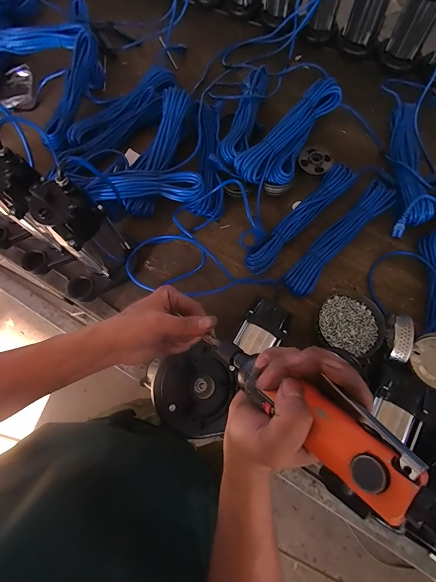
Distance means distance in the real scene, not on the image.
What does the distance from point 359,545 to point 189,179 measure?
155.2 cm

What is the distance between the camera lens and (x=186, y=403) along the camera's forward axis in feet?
1.240

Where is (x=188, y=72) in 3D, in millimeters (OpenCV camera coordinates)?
(-97, -718, 973)

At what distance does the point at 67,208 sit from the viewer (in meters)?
0.446

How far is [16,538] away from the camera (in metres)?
0.235

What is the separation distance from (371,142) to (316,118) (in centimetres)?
17.6

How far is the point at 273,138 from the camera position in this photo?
699mm

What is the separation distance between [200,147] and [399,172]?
0.499 m

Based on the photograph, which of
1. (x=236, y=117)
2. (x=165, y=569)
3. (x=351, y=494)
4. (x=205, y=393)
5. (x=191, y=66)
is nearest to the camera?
(x=351, y=494)

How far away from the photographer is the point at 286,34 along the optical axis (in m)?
0.895

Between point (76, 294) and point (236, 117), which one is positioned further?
point (236, 117)

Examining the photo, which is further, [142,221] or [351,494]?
[142,221]

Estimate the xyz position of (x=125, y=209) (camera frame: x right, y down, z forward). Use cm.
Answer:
(-22.3, -19.7, 71.3)

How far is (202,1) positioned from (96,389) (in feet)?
5.369

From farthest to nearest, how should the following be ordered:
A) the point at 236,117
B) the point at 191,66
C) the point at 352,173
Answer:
the point at 191,66, the point at 236,117, the point at 352,173

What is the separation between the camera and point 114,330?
12.60 inches

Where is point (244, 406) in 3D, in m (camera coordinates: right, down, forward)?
(0.023, 0.099, 0.253)

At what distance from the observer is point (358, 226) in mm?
679

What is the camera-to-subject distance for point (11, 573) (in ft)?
0.709

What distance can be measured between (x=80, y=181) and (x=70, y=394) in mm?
1144

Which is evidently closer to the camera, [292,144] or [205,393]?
[205,393]

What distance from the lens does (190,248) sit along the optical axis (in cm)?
71.6

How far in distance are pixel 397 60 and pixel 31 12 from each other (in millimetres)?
1215
